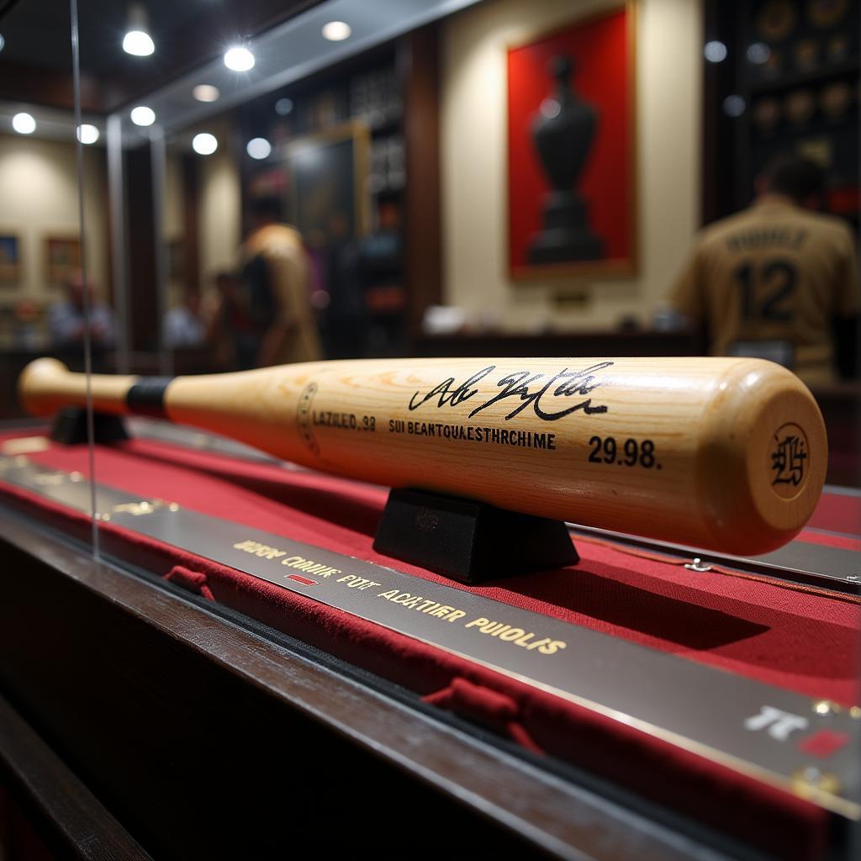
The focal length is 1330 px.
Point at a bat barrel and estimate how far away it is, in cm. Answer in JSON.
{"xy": [526, 436], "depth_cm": 59.9}
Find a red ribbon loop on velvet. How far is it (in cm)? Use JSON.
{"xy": [484, 709], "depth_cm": 50.9}
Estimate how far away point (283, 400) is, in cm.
77.1
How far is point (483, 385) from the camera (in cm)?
63.4
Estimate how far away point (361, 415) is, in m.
0.690
